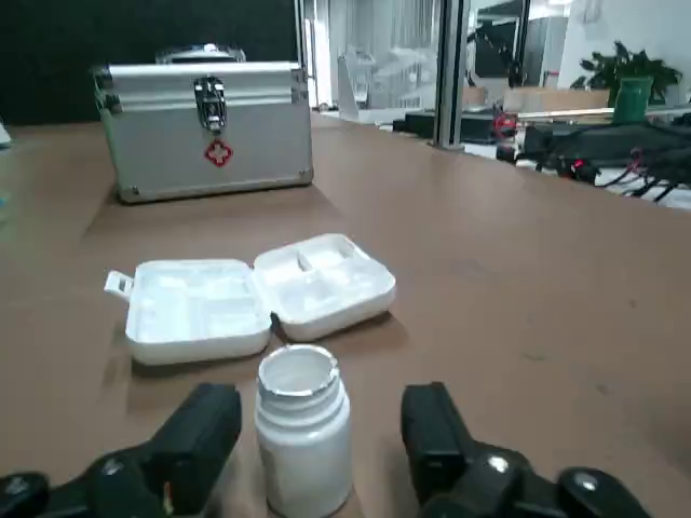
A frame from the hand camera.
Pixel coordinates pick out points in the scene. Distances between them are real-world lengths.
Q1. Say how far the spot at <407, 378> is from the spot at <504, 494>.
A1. Roughly 125 millimetres in a straight line.

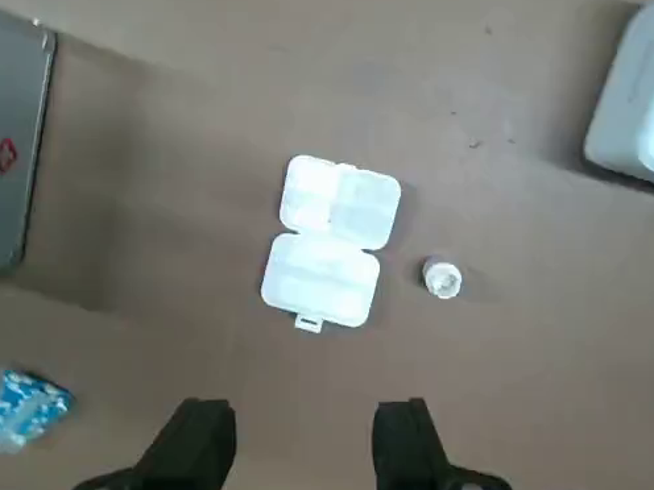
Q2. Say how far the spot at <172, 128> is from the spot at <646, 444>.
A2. Roughly 594 millimetres in a straight line.

